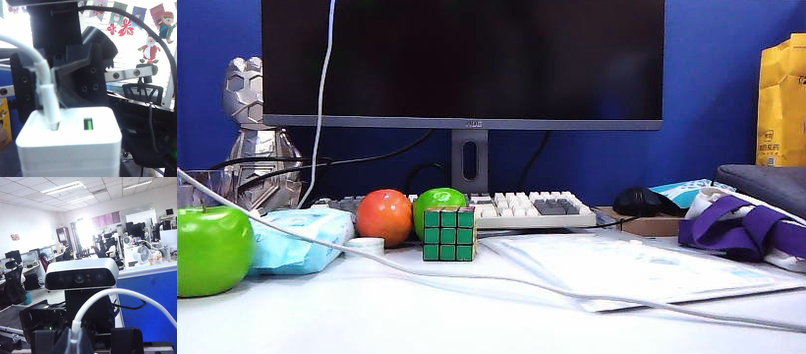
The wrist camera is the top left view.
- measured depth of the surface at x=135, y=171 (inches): 75.5
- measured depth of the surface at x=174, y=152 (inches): 12.5
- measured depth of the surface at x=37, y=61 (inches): 3.1
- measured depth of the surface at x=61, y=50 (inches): 6.6
